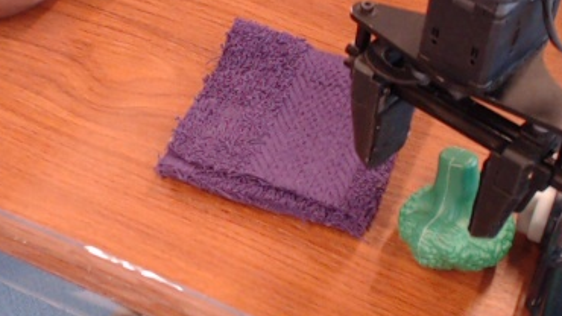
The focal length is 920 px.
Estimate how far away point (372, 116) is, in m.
0.366
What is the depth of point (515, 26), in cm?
31.5
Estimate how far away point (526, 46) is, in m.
0.331
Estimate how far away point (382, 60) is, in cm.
36.0
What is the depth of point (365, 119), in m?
0.371
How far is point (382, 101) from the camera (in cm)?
36.3
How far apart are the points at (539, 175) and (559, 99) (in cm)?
2.8
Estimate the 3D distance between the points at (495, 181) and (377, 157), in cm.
6.3
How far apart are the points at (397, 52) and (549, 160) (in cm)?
7.2
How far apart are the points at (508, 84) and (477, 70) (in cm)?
1.6
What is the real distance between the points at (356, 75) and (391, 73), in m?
0.014
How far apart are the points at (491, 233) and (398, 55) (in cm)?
7.7
